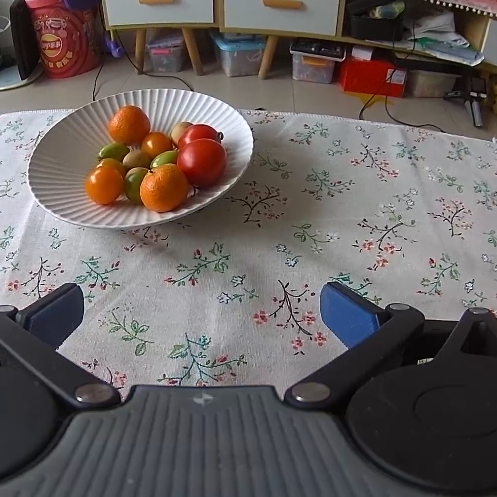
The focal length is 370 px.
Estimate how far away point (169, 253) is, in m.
0.286
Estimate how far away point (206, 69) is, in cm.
125.1
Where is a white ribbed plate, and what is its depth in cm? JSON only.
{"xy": [63, 160], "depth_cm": 33.9}
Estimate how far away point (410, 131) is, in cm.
39.7
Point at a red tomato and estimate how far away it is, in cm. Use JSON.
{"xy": [203, 157], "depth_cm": 28.1}
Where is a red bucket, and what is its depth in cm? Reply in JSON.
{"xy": [66, 32], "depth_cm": 119.1}
